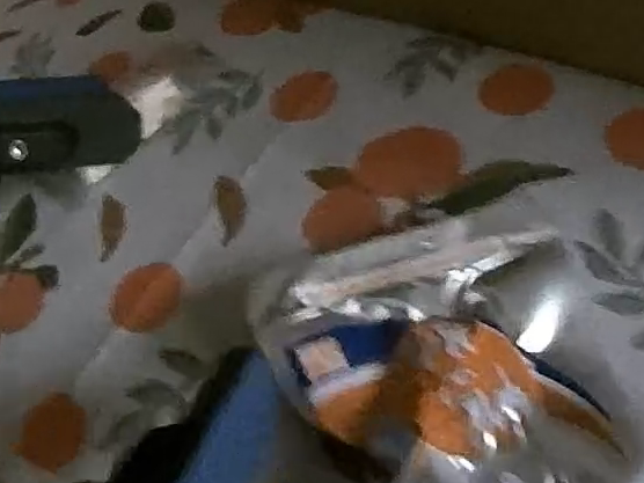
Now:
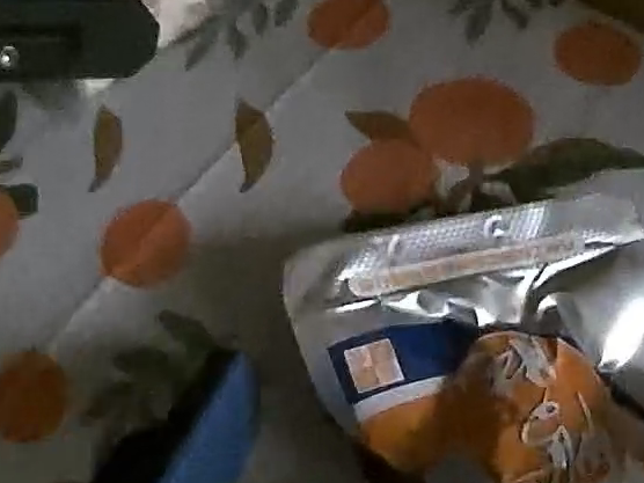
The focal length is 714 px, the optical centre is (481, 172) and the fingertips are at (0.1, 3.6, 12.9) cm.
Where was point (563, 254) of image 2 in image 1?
[486, 255]
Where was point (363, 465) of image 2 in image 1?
[325, 447]
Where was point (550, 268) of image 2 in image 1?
[475, 268]
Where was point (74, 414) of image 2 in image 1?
[95, 441]
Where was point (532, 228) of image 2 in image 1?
[457, 238]
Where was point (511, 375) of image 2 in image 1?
[432, 351]
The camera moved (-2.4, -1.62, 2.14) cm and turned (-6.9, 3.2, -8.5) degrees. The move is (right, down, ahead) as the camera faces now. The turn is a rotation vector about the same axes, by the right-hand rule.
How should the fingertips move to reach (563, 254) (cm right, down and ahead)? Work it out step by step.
Same point in image 1: (486, 255)
Lens distortion: small
With the camera's turn undone = (486, 255) rotated by (6.9, -3.2, 8.5) degrees = (440, 166)
Shift in x = 440 - 563 = -123 px
Pixels from centre = 440 - 481 = -41 px
Depth = (focal length · move right - pixels from centre · move ahead) / shift = (714 · (-2.4) - (-41) · 2.14) / (-123) = (-1713.6 - (-87.74)) / (-123) = -1625.86 / (-123) = 13.2 cm
Right of the camera = (x - centre x) · depth / focal length = (563 - 481) · 13.2 / 714 = 1.5 cm
Down from the camera = (y - centre y) · depth / focal length = (254 - 172) · 13.2 / 714 = 1.5 cm
From the fingertips = (right, down, depth) - fingertips = (1.5, 1.5, 13.2) - (0.1, 3.6, 12.9) = (1.4, -2.1, 0.3) cm
Would closing now pinch that exact spot? no
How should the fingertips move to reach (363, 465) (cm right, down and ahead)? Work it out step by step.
Same point in image 1: (325, 447)
Lens distortion: large, but it has little effect on this depth
With the camera's turn undone = (325, 447) rotated by (6.9, -3.2, 8.5) degrees = (257, 328)
Shift in y = 328 - 465 = -137 px
Pixels from centre = 328 - 172 = 156 px
Depth = (focal length · move down - pixels from centre · move ahead) / shift = (714 · (-1.62) - 156 · 2.14) / (-137) = (-1156.68 - 333.84) / (-137) = -1490.52 / (-137) = 10.9 cm
Right of the camera ≈ -1.9 cm
Down from the camera ≈ 4.8 cm
From the fingertips = (right, down, depth) - fingertips = (-1.9, 4.8, 10.9) - (0.1, 3.6, 12.9) = (-2.0, 1.2, -2.0) cm
Would closing now pinch that exact spot? maybe
